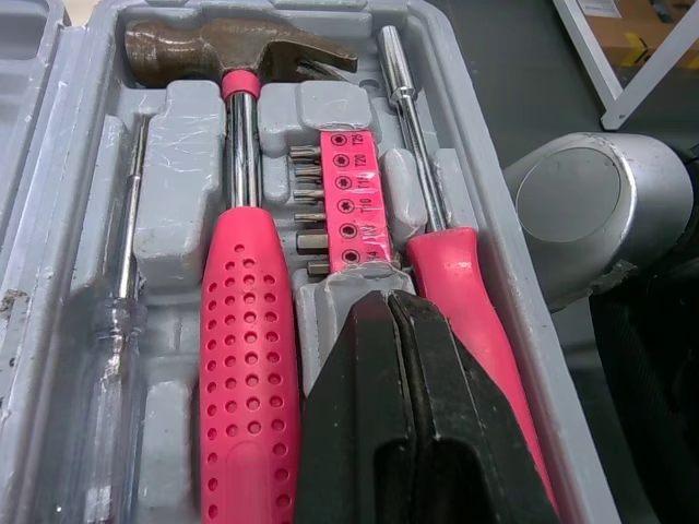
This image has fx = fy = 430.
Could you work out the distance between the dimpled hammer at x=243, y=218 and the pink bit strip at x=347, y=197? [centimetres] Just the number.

2.7

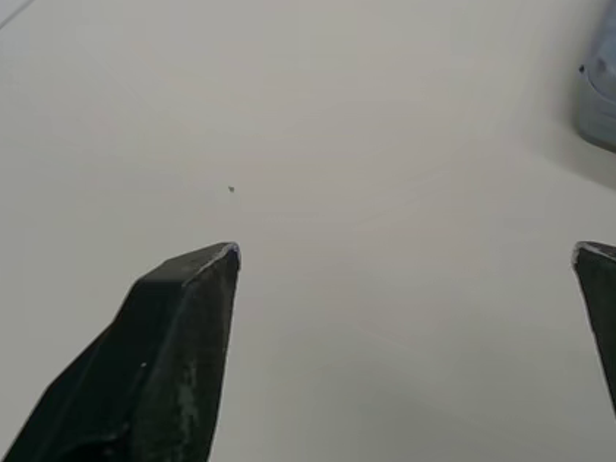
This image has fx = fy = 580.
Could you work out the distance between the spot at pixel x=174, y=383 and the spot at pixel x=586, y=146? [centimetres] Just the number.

20.9

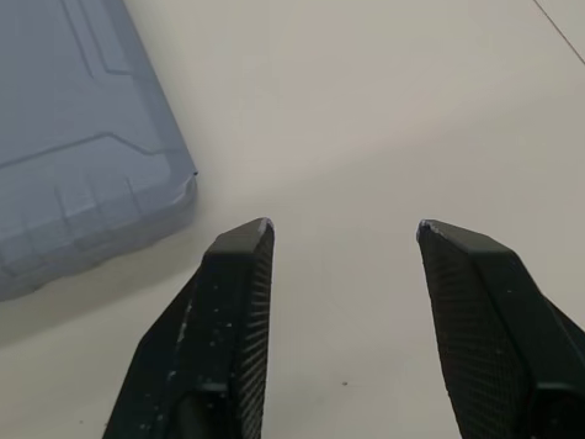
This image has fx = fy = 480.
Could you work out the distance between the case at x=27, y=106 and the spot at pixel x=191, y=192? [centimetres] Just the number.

7.6

